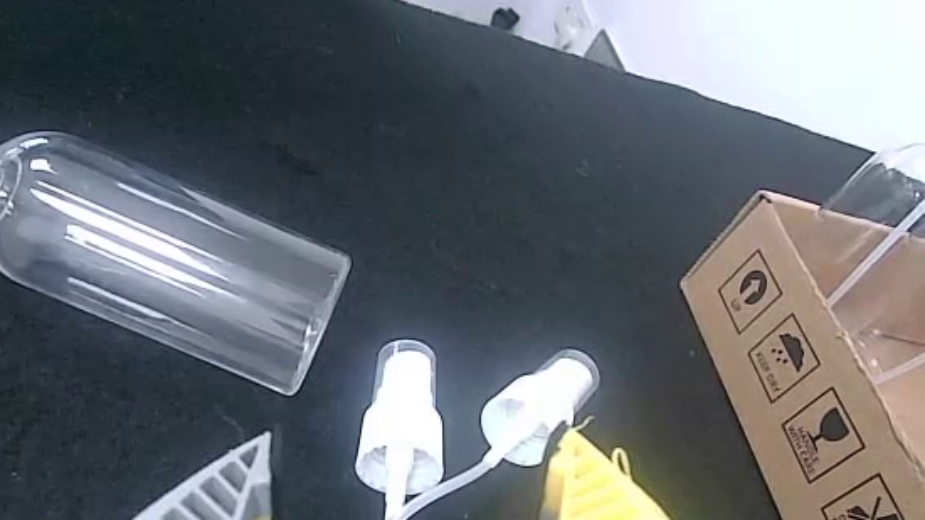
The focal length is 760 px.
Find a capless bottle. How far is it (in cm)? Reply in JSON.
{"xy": [135, 260], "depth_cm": 20.6}
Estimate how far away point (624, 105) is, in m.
0.420
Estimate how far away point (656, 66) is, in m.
1.248
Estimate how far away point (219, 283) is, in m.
0.204
